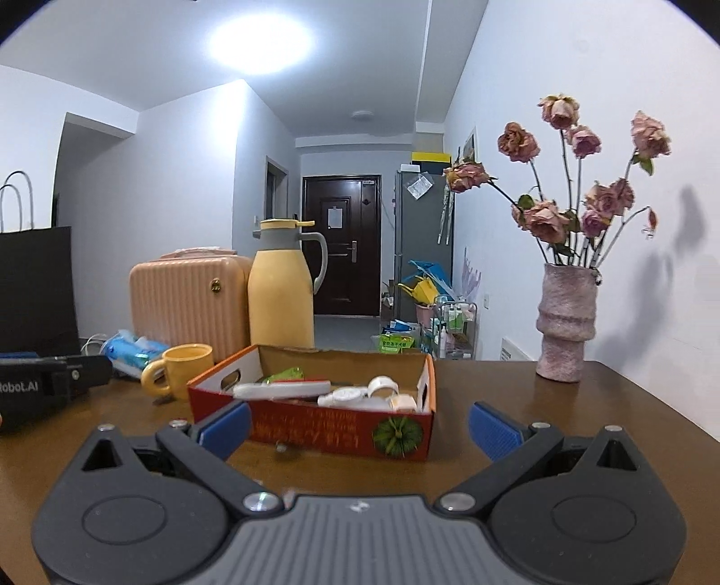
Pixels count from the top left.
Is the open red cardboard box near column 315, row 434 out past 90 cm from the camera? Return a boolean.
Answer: False
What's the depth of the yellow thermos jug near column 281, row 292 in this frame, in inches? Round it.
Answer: 25 in.
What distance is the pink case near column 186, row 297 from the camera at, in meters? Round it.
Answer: 0.64 m.
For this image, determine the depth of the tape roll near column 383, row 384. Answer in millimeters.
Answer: 470 mm.
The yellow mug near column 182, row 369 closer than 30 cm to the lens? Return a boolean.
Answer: False
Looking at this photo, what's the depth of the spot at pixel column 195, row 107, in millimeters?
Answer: 2476 mm.
